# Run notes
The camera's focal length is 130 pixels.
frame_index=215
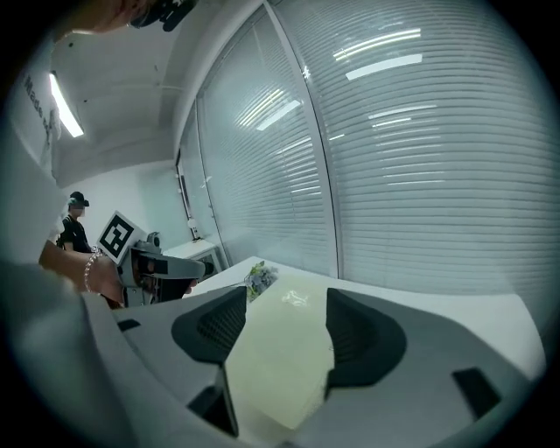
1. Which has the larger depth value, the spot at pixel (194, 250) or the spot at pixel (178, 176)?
I'd go with the spot at pixel (178, 176).
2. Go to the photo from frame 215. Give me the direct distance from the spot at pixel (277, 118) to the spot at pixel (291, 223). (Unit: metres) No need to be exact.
Roughly 0.4 metres.
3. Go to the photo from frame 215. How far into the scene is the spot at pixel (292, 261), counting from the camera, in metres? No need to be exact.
It's roughly 0.6 metres from the lens.
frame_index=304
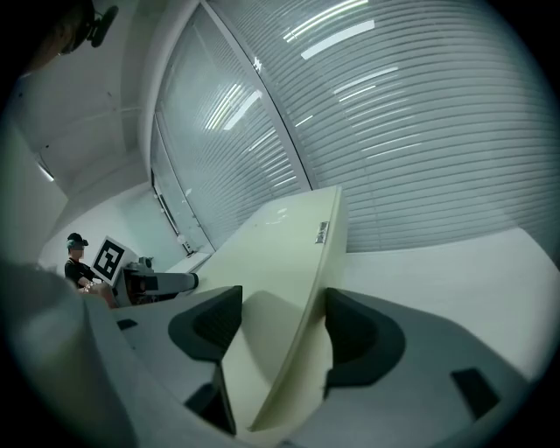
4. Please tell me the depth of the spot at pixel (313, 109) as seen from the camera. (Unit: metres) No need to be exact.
Around 0.3 metres.
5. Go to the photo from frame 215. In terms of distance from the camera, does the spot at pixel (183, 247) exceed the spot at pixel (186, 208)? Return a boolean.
False
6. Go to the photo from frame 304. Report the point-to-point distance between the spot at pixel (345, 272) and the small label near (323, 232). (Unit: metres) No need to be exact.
0.3 metres or so.
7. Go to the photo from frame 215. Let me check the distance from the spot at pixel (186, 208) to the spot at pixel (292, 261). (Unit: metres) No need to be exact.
The distance is about 2.7 metres.
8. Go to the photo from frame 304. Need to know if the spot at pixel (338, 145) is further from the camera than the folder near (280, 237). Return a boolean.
True
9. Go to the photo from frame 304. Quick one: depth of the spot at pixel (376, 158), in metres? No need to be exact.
Somewhere near 0.3 metres.
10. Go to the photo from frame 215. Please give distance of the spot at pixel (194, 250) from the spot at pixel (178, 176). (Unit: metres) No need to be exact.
Straight line: 2.0 metres.
